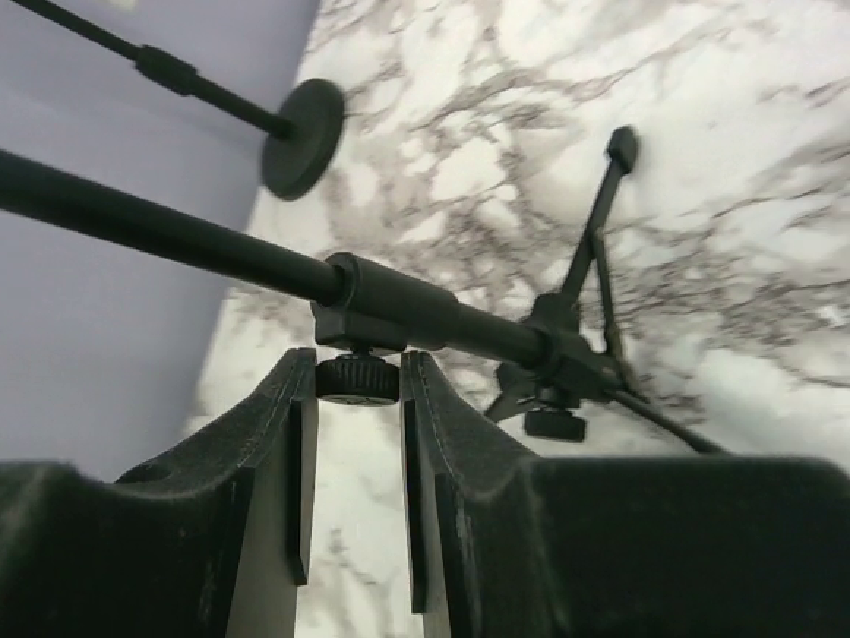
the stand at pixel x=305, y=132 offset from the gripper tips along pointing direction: 328 mm
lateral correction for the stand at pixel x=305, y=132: left
